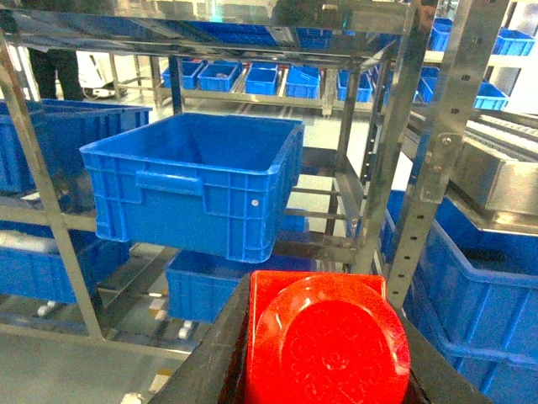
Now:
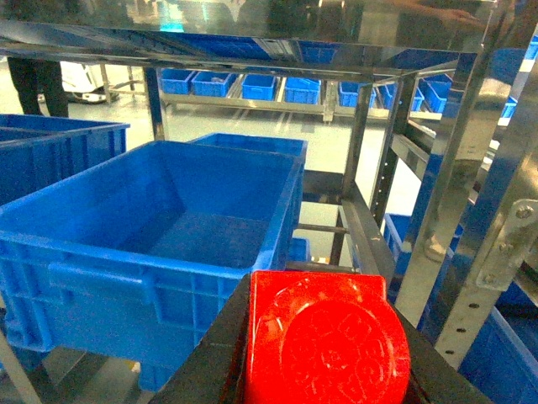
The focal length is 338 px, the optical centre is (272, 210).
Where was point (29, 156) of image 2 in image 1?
[81, 126]
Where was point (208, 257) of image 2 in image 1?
hidden
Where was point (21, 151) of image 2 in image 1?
[75, 121]
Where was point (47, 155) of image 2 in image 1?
[93, 126]
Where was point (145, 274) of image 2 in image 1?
[198, 175]
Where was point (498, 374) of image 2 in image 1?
[444, 278]
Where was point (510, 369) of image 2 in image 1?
[450, 270]
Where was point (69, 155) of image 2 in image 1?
[107, 129]
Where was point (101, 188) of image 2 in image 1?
[149, 142]
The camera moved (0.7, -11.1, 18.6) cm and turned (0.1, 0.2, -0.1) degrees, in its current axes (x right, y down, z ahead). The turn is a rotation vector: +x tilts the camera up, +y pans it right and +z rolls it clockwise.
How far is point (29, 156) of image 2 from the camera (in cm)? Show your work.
In image 1: (81, 126)
Lens distortion: small
Corrected for the turn = (81, 126) rotated by (-0.1, -0.2, 0.1) degrees = (80, 126)
Shift in x = 80 − 29 = 51 px
Pixels from centre = 80 − 272 = -192 px
Depth = (focal length × move right − pixels from centre × move ahead) / shift = (338 × 0.7 − (-192) × 18.6) / 51 = (236.6 − (-3571.2)) / 51 = 3807.8 / 51 = 74.7 cm
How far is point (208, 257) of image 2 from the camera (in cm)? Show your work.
In image 1: hidden, so can't triangulate
Estimated depth ≈ 62.5 cm
